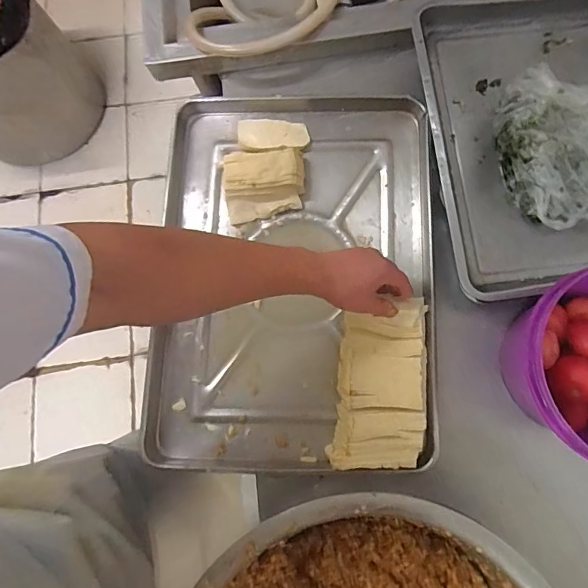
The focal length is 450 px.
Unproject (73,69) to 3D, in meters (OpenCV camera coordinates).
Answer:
(-0.686, -0.710, 1.477)

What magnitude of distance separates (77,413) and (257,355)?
37.66 inches

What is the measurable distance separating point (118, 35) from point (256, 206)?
4.225 feet

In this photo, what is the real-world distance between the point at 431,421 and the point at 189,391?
349 millimetres

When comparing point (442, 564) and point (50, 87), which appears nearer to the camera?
point (442, 564)

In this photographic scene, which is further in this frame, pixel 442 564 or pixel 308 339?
pixel 308 339

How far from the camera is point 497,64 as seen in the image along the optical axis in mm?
681

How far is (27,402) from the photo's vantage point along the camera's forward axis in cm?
145.1

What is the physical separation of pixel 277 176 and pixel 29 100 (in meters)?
0.910

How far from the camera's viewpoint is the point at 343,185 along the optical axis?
725mm

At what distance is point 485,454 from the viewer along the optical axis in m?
0.635

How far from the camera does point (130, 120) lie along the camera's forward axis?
1583 mm

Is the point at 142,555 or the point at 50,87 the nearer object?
the point at 142,555

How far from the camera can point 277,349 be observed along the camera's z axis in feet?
2.294

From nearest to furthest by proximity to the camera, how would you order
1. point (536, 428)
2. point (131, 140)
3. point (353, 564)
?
point (353, 564) → point (536, 428) → point (131, 140)

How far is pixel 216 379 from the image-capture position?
2.312 feet

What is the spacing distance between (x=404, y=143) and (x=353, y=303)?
1.001 ft

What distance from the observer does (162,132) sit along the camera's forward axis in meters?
1.573

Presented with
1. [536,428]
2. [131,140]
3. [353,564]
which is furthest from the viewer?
[131,140]

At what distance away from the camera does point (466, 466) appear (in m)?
0.634

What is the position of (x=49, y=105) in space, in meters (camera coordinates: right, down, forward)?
(-0.642, -0.507, 1.265)

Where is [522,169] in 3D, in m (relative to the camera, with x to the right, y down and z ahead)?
(0.320, -0.174, 0.590)

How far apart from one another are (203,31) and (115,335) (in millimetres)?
965
